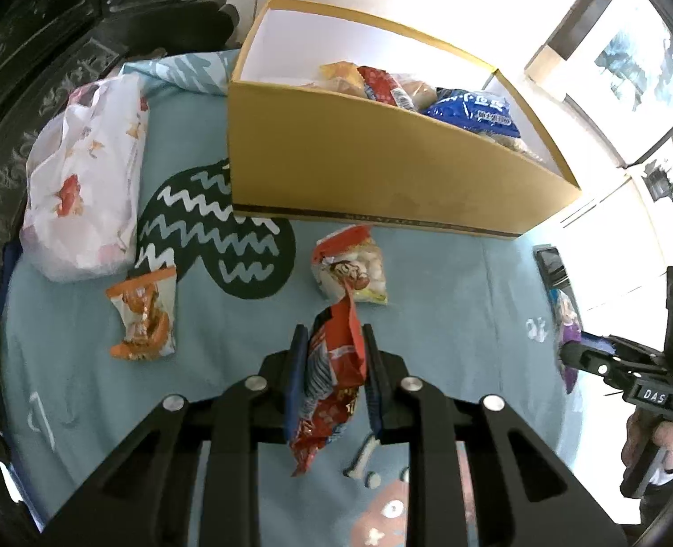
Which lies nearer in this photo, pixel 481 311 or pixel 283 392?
pixel 283 392

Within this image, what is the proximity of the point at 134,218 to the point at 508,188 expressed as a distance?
0.958 ft

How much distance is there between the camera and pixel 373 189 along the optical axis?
0.19 meters

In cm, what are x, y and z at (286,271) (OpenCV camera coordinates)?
(-3.7, -0.1, 20.2)

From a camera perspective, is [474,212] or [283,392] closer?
[283,392]

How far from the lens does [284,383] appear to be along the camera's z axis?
7.8 centimetres

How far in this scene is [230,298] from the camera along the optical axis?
183mm

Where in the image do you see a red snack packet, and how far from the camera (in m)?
(332,380), 0.092 m

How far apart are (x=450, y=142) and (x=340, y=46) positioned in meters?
0.23

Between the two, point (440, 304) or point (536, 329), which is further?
point (536, 329)

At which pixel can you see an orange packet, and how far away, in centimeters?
(142, 317), 13.3 centimeters

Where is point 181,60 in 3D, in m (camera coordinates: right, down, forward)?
(-0.177, -0.243, 0.206)

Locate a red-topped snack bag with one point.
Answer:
[352, 269]

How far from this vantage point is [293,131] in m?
0.13

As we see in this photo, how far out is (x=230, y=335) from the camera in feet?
0.57

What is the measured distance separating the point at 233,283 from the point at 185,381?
0.258ft

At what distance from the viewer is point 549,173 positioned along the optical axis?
0.529 feet

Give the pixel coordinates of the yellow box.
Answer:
[377, 175]

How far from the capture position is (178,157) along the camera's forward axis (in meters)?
0.20

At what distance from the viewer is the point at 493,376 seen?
22.0 centimetres

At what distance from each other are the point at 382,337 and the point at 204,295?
0.14 meters
